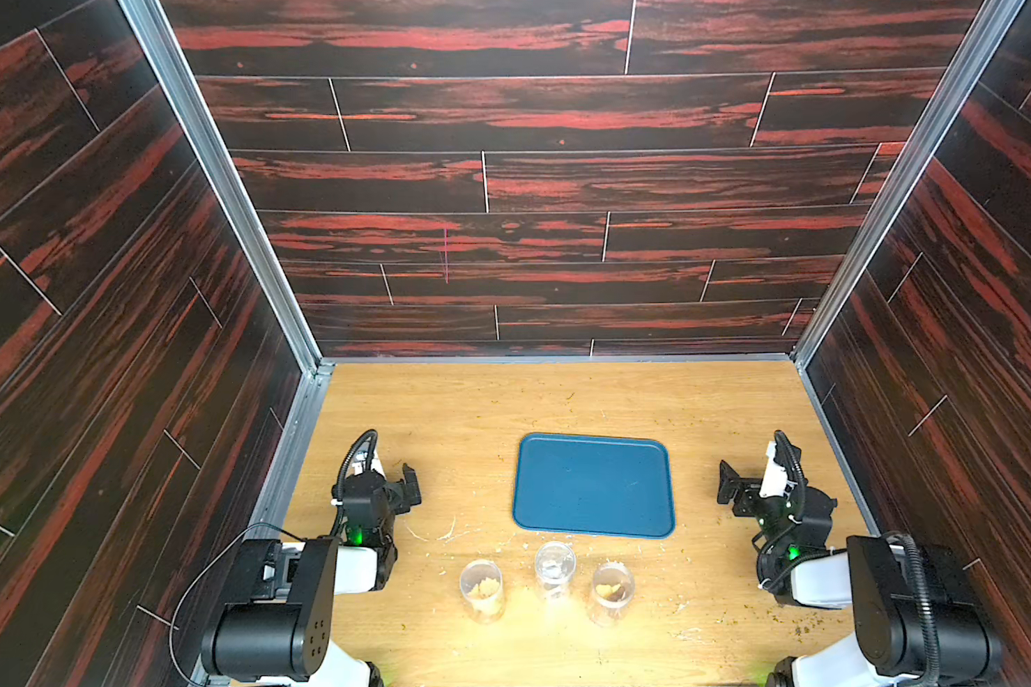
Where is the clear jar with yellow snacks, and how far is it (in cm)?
(481, 580), 81.7 cm
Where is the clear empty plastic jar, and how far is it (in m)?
(555, 560), 0.866 m
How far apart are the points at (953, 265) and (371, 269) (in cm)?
102.4
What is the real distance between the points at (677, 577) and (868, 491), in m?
0.446
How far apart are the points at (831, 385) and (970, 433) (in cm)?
37.9
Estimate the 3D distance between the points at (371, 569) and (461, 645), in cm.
24.9
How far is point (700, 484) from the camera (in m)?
1.008
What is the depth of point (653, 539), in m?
0.942
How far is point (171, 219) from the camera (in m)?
0.790
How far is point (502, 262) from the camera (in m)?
1.033
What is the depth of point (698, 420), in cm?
110.6
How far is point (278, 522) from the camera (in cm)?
98.1
